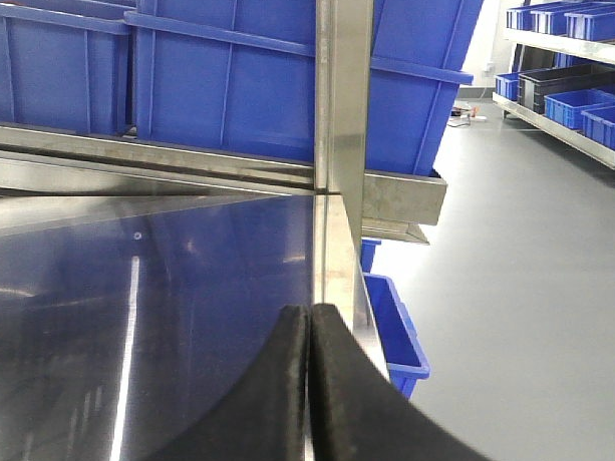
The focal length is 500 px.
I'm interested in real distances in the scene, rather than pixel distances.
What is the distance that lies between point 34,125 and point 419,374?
2.537 feet

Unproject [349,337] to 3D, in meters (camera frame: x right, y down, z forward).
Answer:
(0.008, 0.021, 0.098)

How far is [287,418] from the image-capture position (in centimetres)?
7.2

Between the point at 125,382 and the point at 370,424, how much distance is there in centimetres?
29.1

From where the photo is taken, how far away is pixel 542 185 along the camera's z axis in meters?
2.88

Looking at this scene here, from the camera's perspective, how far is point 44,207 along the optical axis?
1.948 feet

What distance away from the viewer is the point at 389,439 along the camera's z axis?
6.7cm

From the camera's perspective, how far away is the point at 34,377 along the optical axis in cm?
32.6

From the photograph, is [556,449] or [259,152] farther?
[556,449]

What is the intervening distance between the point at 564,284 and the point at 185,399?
193.6 centimetres

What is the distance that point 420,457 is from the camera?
62 millimetres

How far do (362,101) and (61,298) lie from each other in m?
0.40

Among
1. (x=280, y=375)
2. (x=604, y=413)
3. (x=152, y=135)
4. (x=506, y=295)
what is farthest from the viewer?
(x=506, y=295)

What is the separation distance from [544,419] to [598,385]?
244 mm

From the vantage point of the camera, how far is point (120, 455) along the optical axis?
270 millimetres

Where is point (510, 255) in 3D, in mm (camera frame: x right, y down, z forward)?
(864, 105, 2133)

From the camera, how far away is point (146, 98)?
2.290 ft

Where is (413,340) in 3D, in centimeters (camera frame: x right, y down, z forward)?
(22.0, 22.8, 103.6)

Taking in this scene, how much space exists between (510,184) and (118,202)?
2.70m

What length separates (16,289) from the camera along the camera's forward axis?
42.2 cm

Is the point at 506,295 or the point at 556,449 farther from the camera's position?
the point at 506,295

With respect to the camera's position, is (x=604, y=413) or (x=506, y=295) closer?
(x=604, y=413)

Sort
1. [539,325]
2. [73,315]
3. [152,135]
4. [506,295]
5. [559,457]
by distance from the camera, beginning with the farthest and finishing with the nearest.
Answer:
1. [506,295]
2. [539,325]
3. [559,457]
4. [152,135]
5. [73,315]
